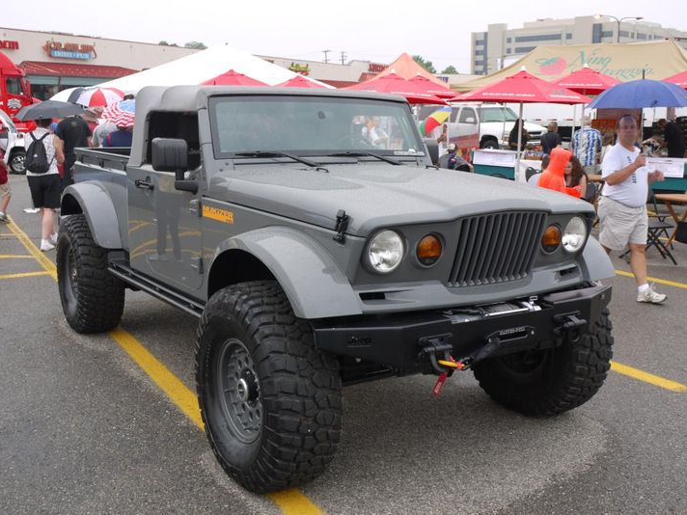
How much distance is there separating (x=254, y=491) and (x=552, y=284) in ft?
5.74

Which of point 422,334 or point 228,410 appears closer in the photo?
point 422,334

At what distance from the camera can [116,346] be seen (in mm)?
5794

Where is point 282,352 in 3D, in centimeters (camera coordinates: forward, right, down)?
(323, -27, 41)

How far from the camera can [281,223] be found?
360cm

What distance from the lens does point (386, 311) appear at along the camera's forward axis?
3210 mm

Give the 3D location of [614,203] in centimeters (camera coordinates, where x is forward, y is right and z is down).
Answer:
(709, 261, -52)

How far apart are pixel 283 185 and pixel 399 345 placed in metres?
1.12

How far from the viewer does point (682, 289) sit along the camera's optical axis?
25.1ft

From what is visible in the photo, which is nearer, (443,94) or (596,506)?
(596,506)

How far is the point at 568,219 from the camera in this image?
378cm

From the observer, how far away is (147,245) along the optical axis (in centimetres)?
501

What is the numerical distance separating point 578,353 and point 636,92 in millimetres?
8608

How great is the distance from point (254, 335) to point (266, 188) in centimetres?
85

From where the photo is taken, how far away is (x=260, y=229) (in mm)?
3678

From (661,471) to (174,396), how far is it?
288cm

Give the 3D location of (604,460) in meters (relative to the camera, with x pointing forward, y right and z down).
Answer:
(3.77, 1.34, 1.04)

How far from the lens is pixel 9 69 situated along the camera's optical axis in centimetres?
2753

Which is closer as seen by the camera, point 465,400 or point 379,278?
point 379,278

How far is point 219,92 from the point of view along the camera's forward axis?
4479 millimetres

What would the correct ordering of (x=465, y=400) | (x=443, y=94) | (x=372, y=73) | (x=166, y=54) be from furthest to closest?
(x=372, y=73) → (x=166, y=54) → (x=443, y=94) → (x=465, y=400)

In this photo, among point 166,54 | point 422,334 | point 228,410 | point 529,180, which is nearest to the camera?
point 422,334

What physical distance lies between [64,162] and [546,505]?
9.30 meters
